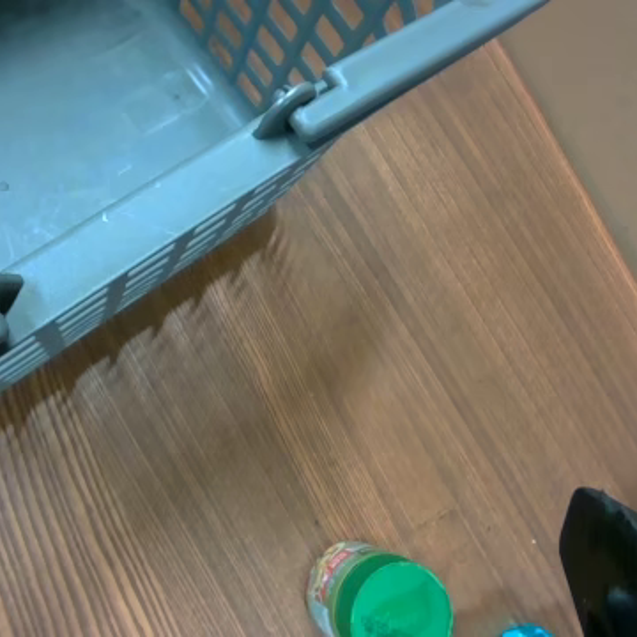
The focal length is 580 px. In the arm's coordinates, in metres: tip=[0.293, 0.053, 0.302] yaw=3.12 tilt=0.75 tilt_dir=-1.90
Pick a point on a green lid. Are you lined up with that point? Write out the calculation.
Green lid: at (400, 609)
Where the gripper would land if it went straight down: (147, 478)
Offset right in the picture ≈ 0.144 m
Offset up in the picture ≈ -0.073 m
Picture right, in the arm's axes = (cos(yaw), sin(yaw)) = (cos(3.12), sin(3.12)) = (-1.000, 0.022)
Picture up, in the arm's axes = (-sin(yaw), cos(yaw)) = (-0.022, -1.000)
Move = offset right × picture right + offset up × picture up = 0.144 × (-1.000, 0.022) + (-0.073) × (-0.022, -1.000) = (-0.142, 0.076) m
Target = tip + move = (0.293, 0.053) + (-0.142, 0.076) = (0.151, 0.129) m
Distance to move = √((-0.142)² + 0.076²) = 0.161 m
Lined up (within 0.02 m)? 0.161 ≥ 0.02, so no
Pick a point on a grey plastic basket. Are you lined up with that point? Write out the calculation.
Grey plastic basket: at (34, 144)
Where the gripper would land if it went straight down: (147, 478)
Offset right in the picture ≈ -0.093 m
Offset up in the picture ≈ 0.220 m
Picture right, in the arm's axes = (cos(yaw), sin(yaw)) = (cos(3.12), sin(3.12)) = (-1.000, 0.022)
Picture up, in the arm's axes = (-sin(yaw), cos(yaw)) = (-0.022, -1.000)
Move = offset right × picture right + offset up × picture up = -0.093 × (-1.000, 0.022) + 0.220 × (-0.022, -1.000) = (0.088, -0.222) m
Target = tip + move = (0.293, 0.053) + (0.088, -0.222) = (0.381, -0.169) m
Distance to move = √(0.088² + (-0.222)²) = 0.239 m
Lined up (within 0.02 m)? 0.239 ≥ 0.02, so no
